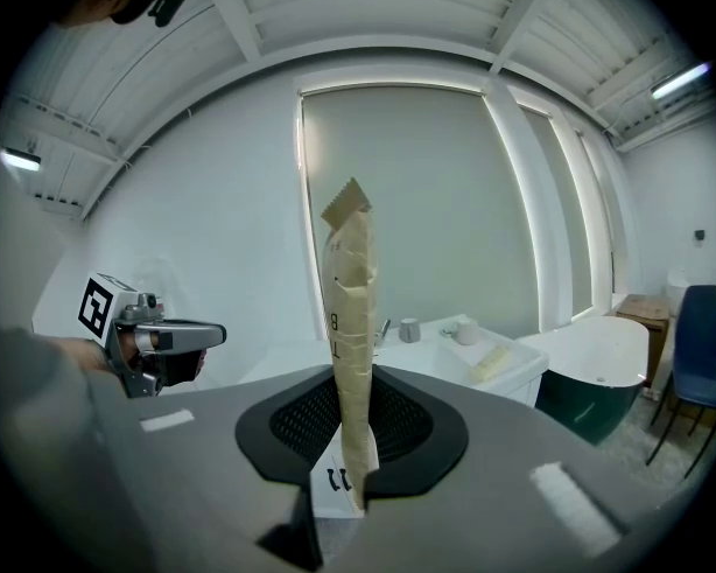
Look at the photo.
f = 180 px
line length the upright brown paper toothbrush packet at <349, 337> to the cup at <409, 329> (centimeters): 70
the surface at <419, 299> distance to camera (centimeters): 97
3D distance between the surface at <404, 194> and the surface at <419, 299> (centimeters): 61
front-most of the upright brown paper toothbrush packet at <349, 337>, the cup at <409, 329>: upright brown paper toothbrush packet
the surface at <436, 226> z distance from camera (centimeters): 94
